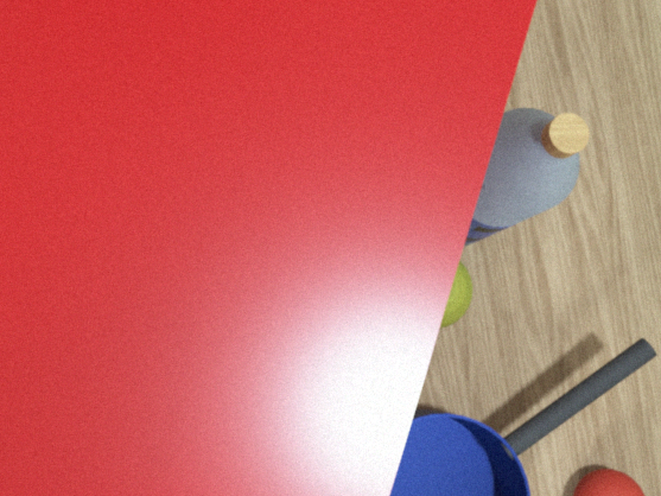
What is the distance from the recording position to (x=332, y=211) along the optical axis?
0.28 m

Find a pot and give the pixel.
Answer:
(482,465)

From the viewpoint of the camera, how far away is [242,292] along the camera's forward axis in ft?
0.89

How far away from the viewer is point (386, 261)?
0.916 ft

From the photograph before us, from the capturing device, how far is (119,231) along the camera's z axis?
0.27 meters

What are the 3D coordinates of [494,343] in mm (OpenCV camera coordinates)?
(180, 105, 856)

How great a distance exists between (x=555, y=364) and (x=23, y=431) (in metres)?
0.70

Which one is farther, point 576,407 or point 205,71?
point 576,407

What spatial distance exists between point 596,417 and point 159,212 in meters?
0.71

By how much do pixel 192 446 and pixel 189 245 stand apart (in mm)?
69

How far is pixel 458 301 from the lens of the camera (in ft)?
2.57

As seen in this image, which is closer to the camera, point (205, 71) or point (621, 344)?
point (205, 71)

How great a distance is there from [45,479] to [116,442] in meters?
0.03

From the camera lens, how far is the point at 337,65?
0.29 m

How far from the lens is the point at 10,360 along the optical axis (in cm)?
25.9

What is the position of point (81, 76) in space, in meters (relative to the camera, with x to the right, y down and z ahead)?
(-0.087, -0.060, 0.275)

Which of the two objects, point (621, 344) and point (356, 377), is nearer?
point (356, 377)

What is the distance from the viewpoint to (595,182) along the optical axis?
89.5 centimetres
